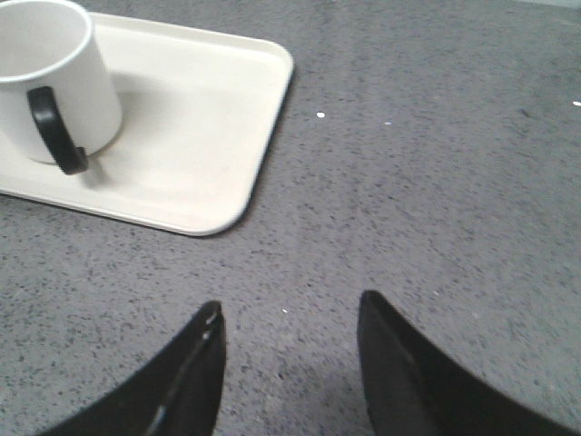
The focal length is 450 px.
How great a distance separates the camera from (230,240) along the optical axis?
316mm

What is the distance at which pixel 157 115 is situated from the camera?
15.00 inches

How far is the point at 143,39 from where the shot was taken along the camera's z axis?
1.446ft

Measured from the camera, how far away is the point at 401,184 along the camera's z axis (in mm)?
348

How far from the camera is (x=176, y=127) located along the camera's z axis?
0.374 m

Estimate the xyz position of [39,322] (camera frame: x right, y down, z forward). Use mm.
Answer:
(-153, 71, 279)

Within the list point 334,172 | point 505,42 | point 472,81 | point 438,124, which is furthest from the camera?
point 505,42

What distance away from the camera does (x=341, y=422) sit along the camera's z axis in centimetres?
25.0

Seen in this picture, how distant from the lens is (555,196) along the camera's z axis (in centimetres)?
34.5

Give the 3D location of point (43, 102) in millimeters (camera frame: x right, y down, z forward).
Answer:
(-151, -65, 279)

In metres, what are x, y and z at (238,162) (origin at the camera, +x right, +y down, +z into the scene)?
(-0.039, -0.036, 0.354)

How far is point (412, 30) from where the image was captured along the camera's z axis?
46.7 centimetres

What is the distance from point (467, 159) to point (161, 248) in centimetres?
25.0

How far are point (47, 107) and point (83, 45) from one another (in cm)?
4.9

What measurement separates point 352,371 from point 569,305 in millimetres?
151

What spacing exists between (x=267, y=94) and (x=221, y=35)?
8.3 cm

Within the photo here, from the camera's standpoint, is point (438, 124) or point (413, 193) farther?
point (438, 124)

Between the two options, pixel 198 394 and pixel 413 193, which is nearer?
pixel 198 394

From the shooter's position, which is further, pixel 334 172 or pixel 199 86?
pixel 199 86

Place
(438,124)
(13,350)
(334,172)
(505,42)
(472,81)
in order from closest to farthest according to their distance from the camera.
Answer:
(13,350)
(334,172)
(438,124)
(472,81)
(505,42)

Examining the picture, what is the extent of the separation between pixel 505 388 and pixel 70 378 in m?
0.252

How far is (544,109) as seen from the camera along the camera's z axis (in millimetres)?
401

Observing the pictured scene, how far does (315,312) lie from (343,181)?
110 millimetres
